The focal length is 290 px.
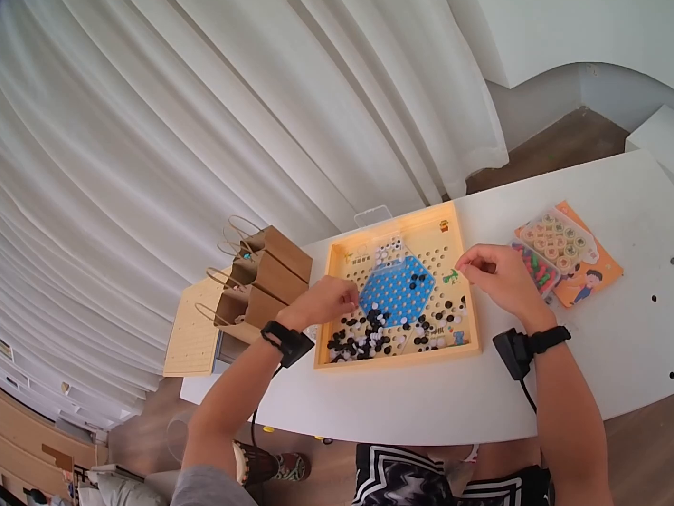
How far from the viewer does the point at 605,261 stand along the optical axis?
12.49 inches

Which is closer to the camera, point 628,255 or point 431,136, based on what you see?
point 628,255

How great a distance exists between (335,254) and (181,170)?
2.155ft

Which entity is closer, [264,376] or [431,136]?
[264,376]

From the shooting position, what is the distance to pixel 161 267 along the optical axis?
110.1 cm

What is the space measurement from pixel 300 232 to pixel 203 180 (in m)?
0.424

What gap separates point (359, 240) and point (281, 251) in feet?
0.591

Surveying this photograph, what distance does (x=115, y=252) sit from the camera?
996 mm

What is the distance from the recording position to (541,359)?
278 millimetres

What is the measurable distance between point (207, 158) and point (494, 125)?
1034 millimetres

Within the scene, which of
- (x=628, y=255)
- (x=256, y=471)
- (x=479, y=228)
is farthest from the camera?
(x=256, y=471)

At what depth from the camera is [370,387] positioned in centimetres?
47.8

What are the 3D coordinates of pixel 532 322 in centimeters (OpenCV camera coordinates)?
(24.4, 8.9, 29.9)

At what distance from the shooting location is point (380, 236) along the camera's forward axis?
633 millimetres

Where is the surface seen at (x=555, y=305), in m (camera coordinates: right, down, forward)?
(0.328, 0.082, 0.346)

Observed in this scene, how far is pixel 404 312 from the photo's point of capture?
0.508m

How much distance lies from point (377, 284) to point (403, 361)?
0.571ft

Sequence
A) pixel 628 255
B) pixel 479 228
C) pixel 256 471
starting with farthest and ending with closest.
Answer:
pixel 256 471, pixel 479 228, pixel 628 255

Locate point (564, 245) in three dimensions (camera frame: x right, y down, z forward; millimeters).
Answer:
(365, -12, 364)

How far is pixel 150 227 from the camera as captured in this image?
997 mm

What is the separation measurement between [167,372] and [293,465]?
2.301 feet

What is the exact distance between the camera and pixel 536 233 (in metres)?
0.408
